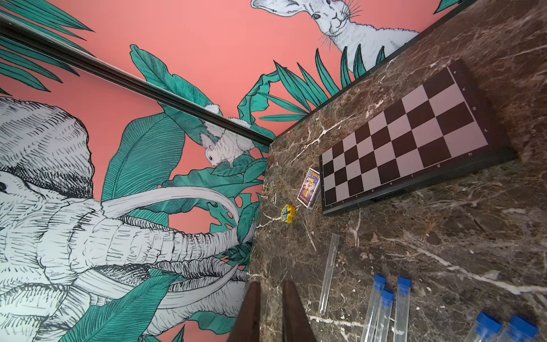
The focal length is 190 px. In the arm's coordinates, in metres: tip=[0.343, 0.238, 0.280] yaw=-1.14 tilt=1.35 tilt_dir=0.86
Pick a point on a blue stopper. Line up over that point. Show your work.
Blue stopper: pixel (489, 327)
Spot straight below the gripper: (496, 309)
Error right in the image: about -0.009 m
Error up in the image: about -0.013 m
Image right, in the arm's axes = (cos(yaw), sin(yaw)) = (cos(-1.14), sin(-1.14)) = (0.418, -0.909)
Image up, in the arm's axes = (-sin(yaw), cos(yaw)) = (0.909, 0.418)
Move = error right * image right + error up * image up = -0.009 * (0.418, -0.909) + (-0.013) * (0.909, 0.418) = (-0.016, 0.003) m
Goal = tip + move = (0.343, 0.238) + (-0.016, 0.003) = (0.327, 0.241) m
Distance to move = sqrt((-0.016)^2 + 0.003^2) = 0.016 m
Lined up to begin with (within 0.02 m)? 0.016 < 0.02, so yes
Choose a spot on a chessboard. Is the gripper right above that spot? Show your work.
Chessboard: pixel (436, 137)
Spot straight below the gripper: (496, 309)
Error right in the image: about 0.043 m (as if seen from straight overhead; perspective puts the point's pixel left of the landing spot)
Error up in the image: about 0.182 m
Image right, in the arm's axes = (cos(yaw), sin(yaw)) = (cos(-1.14), sin(-1.14)) = (0.418, -0.909)
Image up, in the arm's axes = (-sin(yaw), cos(yaw)) = (0.909, 0.418)
Move = error right * image right + error up * image up = 0.043 * (0.418, -0.909) + 0.182 * (0.909, 0.418) = (0.183, 0.037) m
Goal = tip + move = (0.343, 0.238) + (0.183, 0.037) = (0.526, 0.275) m
Distance to move = sqrt(0.183^2 + 0.037^2) = 0.187 m
Lined up (within 0.02 m)? 0.187 >= 0.02, so no
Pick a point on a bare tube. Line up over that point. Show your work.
Bare tube: pixel (335, 238)
Spot straight below the gripper: (496, 309)
Error right in the image: about -0.186 m
Error up in the image: about 0.124 m
Image right, in the arm's axes = (cos(yaw), sin(yaw)) = (cos(-1.14), sin(-1.14)) = (0.418, -0.909)
Image up, in the arm's axes = (-sin(yaw), cos(yaw)) = (0.909, 0.418)
Move = error right * image right + error up * image up = -0.186 * (0.418, -0.909) + 0.124 * (0.909, 0.418) = (0.035, 0.221) m
Goal = tip + move = (0.343, 0.238) + (0.035, 0.221) = (0.378, 0.459) m
Distance to move = sqrt(0.035^2 + 0.221^2) = 0.224 m
Lined up to begin with (within 0.02 m)? 0.224 >= 0.02, so no
